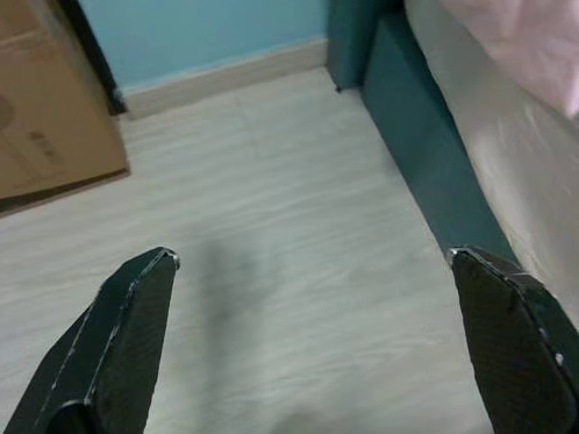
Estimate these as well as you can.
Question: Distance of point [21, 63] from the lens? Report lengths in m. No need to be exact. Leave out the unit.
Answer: 0.58

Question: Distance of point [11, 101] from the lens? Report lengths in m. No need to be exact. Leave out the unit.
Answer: 0.62

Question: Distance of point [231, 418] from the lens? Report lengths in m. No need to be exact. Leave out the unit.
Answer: 0.70

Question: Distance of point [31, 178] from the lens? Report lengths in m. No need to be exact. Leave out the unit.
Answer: 0.77

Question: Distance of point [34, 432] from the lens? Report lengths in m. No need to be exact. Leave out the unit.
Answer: 0.06

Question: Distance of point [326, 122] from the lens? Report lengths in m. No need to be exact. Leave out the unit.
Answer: 0.90

